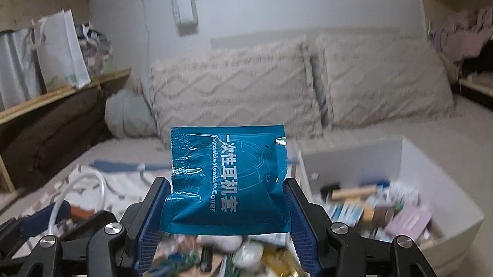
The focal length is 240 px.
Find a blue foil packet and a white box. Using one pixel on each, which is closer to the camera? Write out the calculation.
Blue foil packet: pixel (228, 181), depth ≈ 10.9 cm
White box: pixel (396, 200), depth ≈ 37.8 cm
Depths: 10.9 < 37.8
Closer to the camera: blue foil packet
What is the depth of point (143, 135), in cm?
106.5
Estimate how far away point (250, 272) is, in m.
0.331
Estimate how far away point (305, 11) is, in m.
1.147
